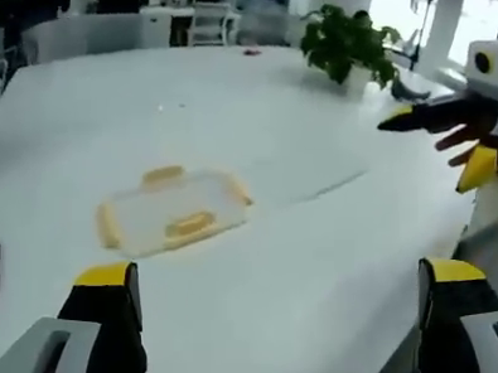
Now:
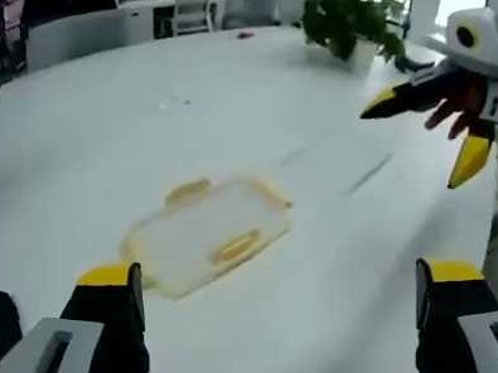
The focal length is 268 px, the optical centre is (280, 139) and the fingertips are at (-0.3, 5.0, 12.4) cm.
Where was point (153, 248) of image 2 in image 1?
[123, 217]
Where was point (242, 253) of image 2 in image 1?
[197, 231]
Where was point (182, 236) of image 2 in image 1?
[150, 211]
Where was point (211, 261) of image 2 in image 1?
[167, 232]
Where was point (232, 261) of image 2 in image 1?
[187, 236]
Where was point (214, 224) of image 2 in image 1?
[180, 206]
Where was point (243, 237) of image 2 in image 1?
[200, 215]
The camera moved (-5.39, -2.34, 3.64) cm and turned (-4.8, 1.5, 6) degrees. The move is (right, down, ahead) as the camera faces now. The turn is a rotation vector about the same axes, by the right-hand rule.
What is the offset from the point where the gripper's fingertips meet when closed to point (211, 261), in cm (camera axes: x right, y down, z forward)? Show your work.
Same point in image 1: (167, 232)
Lens distortion: too large to triangulate
Estimated depth ≈ 23.2 cm
Right of the camera ≈ -6.6 cm
Down from the camera ≈ 11.7 cm
Offset = (right, down, depth) − fingertips = (-6.6, 11.7, 23.2) − (-0.3, 5.0, 12.4) = (-6.3, 6.7, 10.8) cm
Between the fingers? no
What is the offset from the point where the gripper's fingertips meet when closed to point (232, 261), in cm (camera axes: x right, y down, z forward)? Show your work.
Same point in image 1: (187, 236)
Lens distortion: too large to triangulate
Estimated depth ≈ 24.5 cm
Right of the camera ≈ -4.7 cm
Down from the camera ≈ 12.2 cm
Offset = (right, down, depth) − fingertips = (-4.7, 12.2, 24.5) − (-0.3, 5.0, 12.4) = (-4.4, 7.2, 12.1) cm
Between the fingers? no
